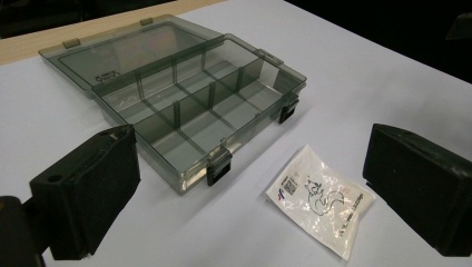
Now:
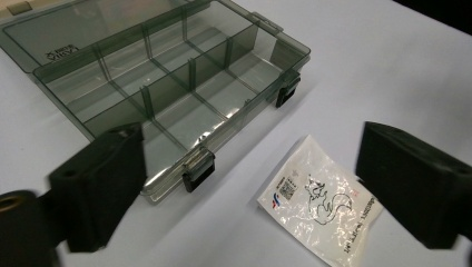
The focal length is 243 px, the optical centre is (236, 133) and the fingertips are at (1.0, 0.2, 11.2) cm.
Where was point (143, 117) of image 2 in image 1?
[170, 128]
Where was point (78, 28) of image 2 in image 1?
[117, 59]
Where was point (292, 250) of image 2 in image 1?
[295, 235]
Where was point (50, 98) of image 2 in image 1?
[104, 108]
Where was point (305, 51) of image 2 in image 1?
[302, 79]
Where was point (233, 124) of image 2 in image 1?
[246, 131]
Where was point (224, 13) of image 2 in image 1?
[235, 50]
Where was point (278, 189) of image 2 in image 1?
[283, 185]
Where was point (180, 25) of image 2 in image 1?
[200, 57]
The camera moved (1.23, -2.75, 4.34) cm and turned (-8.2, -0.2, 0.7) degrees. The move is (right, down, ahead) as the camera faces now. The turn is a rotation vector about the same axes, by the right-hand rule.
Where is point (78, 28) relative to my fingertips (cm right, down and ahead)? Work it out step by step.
In image 1: (117, 59)
Lens distortion: small
Corrected for the turn = (117, 59) rotated by (8.2, 0.2, -0.7) degrees = (110, 21)
Shift in x = 110 − 78 = 32 px
Pixels from centre = 110 − 236 = -126 px
Depth = (focal length × move right − pixels from centre × move ahead) ÷ shift = (243 × 1.23 − (-126) × 4.34) ÷ 32 = (298.89 − (-546.84)) ÷ 32 = 845.73 ÷ 32 = 26.4 cm
Right of the camera ≈ -17.4 cm
Down from the camera ≈ -11.6 cm
Offset = (right, down, depth) − fingertips = (-17.4, -11.6, 26.4) − (1.0, 0.2, 11.2) = (-18.4, -11.8, 15.2) cm
Between the fingers? no
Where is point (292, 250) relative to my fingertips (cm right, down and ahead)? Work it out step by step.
In image 1: (295, 235)
Lens distortion: small
Corrected for the turn = (295, 235) rotated by (8.2, 0.2, -0.7) degrees = (294, 196)
Shift in y = 196 − 250 = -54 px
Pixels from centre = 196 − 133 = 63 px
Depth = (focal length × move down − pixels from centre × move ahead) ÷ shift = (243 × (-2.75) − 63 × 4.34) ÷ (-54) = (-668.25 − 273.42) ÷ (-54) = -941.67 ÷ (-54) = 17.4 cm
Right of the camera ≈ 4.1 cm
Down from the camera ≈ 8.5 cm
Offset = (right, down, depth) − fingertips = (4.1, 8.5, 17.4) − (1.0, 0.2, 11.2) = (3.1, 8.3, 6.2) cm
Between the fingers? no
